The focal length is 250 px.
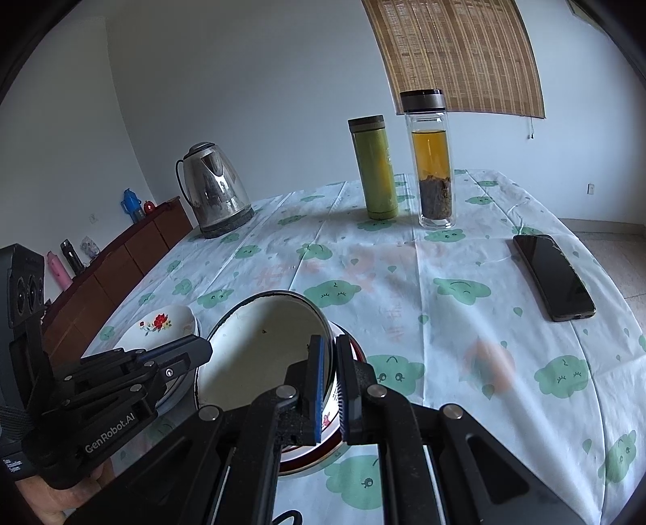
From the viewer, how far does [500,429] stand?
127 millimetres

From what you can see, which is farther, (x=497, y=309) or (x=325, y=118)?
(x=325, y=118)

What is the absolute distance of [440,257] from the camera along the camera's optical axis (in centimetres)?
30.5

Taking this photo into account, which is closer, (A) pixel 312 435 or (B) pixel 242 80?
(A) pixel 312 435

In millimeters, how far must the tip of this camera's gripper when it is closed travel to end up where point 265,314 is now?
62

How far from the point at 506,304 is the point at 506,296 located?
1.3cm

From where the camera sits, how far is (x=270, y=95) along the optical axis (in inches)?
54.58

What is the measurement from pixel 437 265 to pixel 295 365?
253mm

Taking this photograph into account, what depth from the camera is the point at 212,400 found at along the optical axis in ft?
0.464

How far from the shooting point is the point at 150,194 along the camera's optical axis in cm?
215.8

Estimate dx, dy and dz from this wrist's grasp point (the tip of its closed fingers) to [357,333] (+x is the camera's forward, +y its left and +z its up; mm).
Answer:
(117, -32, -19)

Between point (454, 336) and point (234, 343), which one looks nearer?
point (234, 343)

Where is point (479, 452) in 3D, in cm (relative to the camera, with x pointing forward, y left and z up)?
(4.8, -4.5, -5.0)

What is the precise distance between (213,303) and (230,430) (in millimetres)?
317

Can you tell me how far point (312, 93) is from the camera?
52.83 inches

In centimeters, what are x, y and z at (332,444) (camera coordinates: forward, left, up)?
(10.0, -0.3, -8.0)

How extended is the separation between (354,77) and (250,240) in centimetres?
146.2

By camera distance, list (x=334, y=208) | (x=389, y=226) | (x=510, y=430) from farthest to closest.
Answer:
(x=334, y=208) > (x=389, y=226) > (x=510, y=430)

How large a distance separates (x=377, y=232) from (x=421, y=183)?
110mm

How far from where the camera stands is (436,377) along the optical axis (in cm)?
18.2

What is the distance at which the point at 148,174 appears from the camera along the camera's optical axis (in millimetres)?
2018

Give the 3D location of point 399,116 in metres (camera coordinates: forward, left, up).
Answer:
(1.335, -0.489, 1.068)

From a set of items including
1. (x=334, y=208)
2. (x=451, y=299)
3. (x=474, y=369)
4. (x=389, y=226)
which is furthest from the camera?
(x=334, y=208)

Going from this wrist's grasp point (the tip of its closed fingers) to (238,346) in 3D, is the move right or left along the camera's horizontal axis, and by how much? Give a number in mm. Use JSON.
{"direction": "left", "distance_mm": 65}

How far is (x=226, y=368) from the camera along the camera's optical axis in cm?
16.3

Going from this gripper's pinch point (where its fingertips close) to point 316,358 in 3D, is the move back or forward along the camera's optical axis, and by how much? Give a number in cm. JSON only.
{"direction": "back", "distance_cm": 3.2}

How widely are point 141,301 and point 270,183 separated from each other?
164.0 cm
